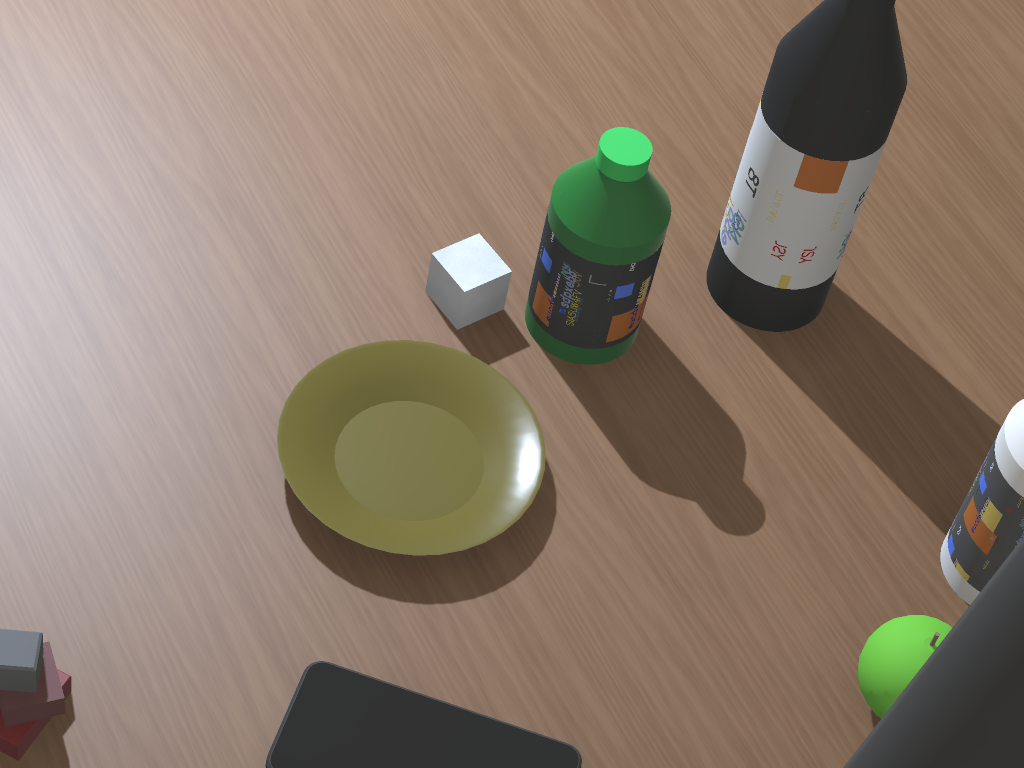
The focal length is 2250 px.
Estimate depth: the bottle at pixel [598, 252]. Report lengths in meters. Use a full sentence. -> The bottle at pixel [598, 252] is at a depth of 1.27 m.
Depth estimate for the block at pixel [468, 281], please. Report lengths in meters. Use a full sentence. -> The block at pixel [468, 281] appears at a camera distance of 1.33 m.
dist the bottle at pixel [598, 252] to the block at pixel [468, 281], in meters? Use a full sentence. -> Going straight from the bottle at pixel [598, 252] to the block at pixel [468, 281] covers 0.10 m.
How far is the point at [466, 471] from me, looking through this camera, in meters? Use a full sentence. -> The estimated depth of the point at [466, 471] from the camera is 1.28 m.
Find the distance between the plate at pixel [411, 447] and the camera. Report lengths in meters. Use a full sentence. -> The estimated depth of the plate at pixel [411, 447] from the camera is 1.28 m.
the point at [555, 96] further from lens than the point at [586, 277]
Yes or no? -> Yes.
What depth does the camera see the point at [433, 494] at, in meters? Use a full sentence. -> Relative to the camera, the point at [433, 494] sits at a depth of 1.26 m.
